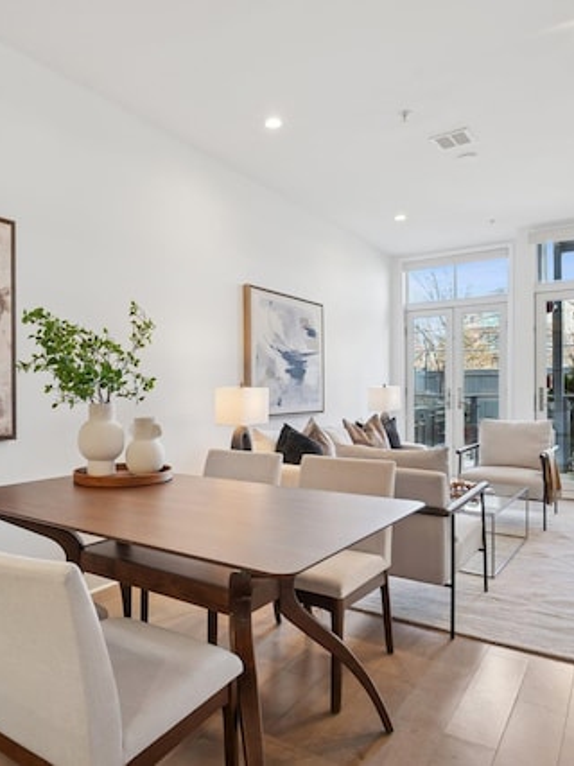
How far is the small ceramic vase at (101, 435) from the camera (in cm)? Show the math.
Edges: (101, 402), (101, 476)
Real size ≈ 30.0 cm
Apparent size = 476 − 402 = 74 px
Focal length ≈ 560 px
Depth = focal length × real size ÷ apparent size = 560 × 30.0 ÷ 74 = 227.0 cm
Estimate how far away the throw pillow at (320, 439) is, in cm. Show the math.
Edges: (307, 421), (335, 455)
Real size ≈ 35.1 cm
Apparent size = √((335 − 307)² + (455 − 421)²) = 44 px
Depth = focal length × real size ÷ apparent size = 560 × 35.1 ÷ 44 = 446.7 cm
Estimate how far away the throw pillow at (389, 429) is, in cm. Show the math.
Edges: (386, 413), (394, 449)
Real size ≈ 37.0 cm
Apparent size = √((394 − 386)² + (449 − 413)²) = 37 px
Depth = focal length × real size ÷ apparent size = 560 × 37.0 ÷ 37 = 560.0 cm
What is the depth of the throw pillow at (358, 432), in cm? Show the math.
Edges: (343, 428), (375, 428)
Real size ≈ 28.6 cm
Apparent size = 375 − 343 = 32 px
Depth = focal length × real size ÷ apparent size = 560 × 28.6 ÷ 32 = 500.5 cm
